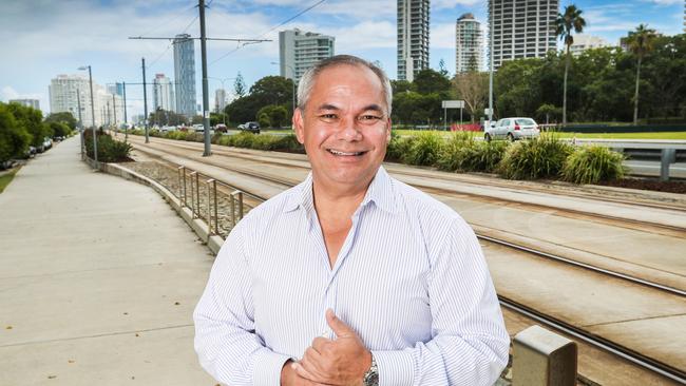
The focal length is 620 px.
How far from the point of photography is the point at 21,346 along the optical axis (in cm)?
516

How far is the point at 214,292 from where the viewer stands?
218cm

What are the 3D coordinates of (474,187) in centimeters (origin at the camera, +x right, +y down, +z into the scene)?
(335, -15, 1582)

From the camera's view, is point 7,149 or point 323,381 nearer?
point 323,381

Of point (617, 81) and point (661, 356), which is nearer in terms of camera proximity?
point (661, 356)

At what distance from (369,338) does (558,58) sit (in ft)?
262

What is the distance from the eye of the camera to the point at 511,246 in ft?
27.0

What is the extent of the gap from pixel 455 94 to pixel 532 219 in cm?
7148

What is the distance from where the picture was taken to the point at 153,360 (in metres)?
4.77

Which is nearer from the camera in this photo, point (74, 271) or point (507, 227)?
point (74, 271)

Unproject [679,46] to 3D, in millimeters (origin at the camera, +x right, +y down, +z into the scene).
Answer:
(34989, -15215, 64500)

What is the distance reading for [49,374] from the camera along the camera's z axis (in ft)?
14.9

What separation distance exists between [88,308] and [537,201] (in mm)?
9238

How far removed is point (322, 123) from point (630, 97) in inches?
2673

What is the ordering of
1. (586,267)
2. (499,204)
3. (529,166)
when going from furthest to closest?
(529,166)
(499,204)
(586,267)

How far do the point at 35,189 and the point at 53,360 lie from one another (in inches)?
700

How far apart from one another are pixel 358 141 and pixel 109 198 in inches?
627

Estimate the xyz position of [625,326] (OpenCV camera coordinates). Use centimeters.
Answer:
(233, 110, 512)

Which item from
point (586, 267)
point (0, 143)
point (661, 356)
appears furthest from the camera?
point (0, 143)

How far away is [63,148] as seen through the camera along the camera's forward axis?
6925 cm

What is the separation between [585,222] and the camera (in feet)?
33.0

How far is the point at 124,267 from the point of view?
812 cm

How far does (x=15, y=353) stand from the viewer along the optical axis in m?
4.98
